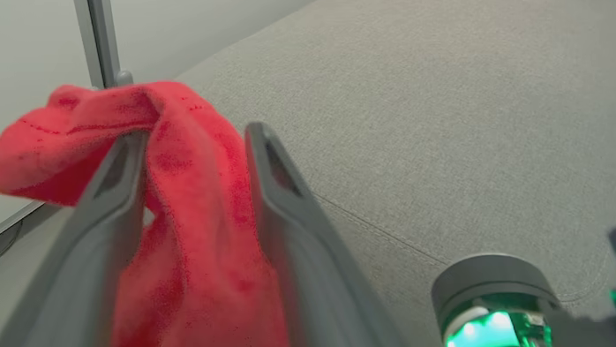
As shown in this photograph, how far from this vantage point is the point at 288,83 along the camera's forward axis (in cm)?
56.3

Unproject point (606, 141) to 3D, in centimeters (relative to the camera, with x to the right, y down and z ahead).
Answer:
(32.7, -3.9, 54.6)

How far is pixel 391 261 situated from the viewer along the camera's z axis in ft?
1.410

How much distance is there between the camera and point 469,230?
1.392ft

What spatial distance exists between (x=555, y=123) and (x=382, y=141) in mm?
207

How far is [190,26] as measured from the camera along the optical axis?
91.4cm

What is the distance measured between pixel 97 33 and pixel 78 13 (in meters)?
0.064

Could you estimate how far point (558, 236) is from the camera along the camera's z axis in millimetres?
428

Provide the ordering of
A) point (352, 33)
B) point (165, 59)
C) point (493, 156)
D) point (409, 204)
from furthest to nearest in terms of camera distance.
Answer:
point (165, 59) → point (352, 33) → point (493, 156) → point (409, 204)

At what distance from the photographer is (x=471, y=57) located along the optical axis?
63.9 centimetres

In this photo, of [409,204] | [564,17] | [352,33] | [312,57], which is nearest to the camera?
[409,204]

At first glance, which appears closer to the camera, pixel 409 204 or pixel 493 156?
pixel 409 204

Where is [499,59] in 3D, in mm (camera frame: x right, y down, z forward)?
(263, -161, 643)

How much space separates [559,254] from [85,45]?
0.718 metres

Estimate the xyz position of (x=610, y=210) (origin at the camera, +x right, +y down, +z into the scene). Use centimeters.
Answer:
(28.0, 3.1, 47.2)

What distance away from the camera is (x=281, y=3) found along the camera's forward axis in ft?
4.029

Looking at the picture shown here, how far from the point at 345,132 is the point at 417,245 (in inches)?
5.57

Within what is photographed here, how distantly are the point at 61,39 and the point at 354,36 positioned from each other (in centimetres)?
48.5

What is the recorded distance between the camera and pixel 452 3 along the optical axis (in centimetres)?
81.3

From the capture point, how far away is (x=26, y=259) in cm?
73.5

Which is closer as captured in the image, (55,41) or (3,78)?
(3,78)

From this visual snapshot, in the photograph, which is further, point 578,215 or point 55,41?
point 55,41

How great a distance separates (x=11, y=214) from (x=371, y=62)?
664 mm
